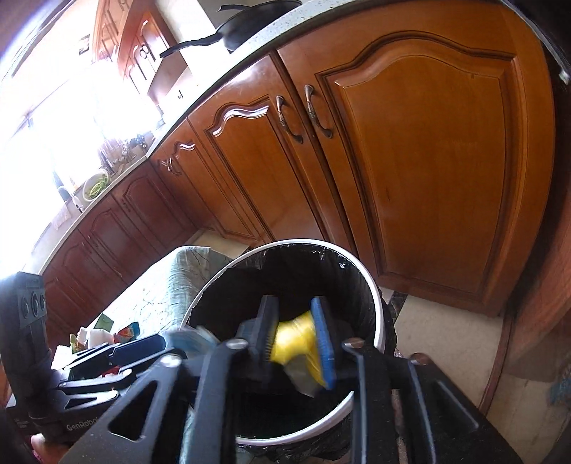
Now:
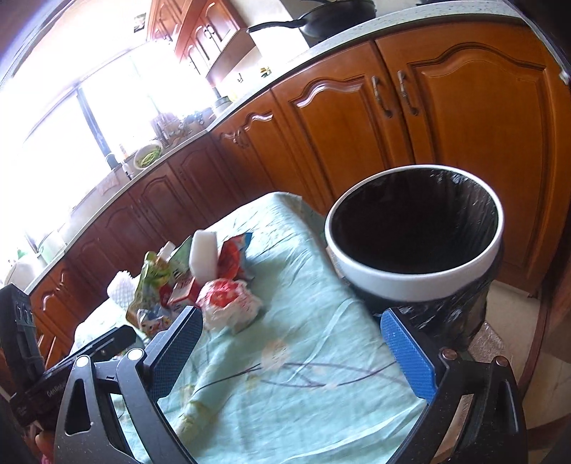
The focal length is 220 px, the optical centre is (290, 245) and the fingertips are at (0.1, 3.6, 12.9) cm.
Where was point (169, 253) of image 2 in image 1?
[85, 337]
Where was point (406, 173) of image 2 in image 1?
[284, 249]
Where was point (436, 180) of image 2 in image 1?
[320, 257]
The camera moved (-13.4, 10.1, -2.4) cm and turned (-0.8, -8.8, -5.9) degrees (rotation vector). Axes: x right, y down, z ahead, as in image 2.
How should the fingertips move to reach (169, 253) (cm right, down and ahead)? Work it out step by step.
In image 1: (85, 337)
Lens distortion: too large to triangulate
Depth by eye ≈ 28.6 cm
Right of the camera ≈ -17.5 cm
Down from the camera ≈ 1.2 cm
From the fingertips = (right, down, depth) - fingertips = (-17.5, 1.2, 28.6) - (0.1, 3.6, 12.9) = (-17.6, -2.4, 15.7) cm
Would closing now pinch that exact spot? no
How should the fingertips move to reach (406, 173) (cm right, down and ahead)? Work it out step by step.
In image 1: (284, 249)
Lens distortion: too large to triangulate
Depth by eye ≈ 26.1 cm
Right of the camera ≈ 16.0 cm
Down from the camera ≈ -9.8 cm
From the fingertips = (right, down, depth) - fingertips = (16.0, -9.8, 26.1) - (0.1, 3.6, 12.9) = (15.9, -13.4, 13.2) cm
Would closing now pinch that exact spot? no
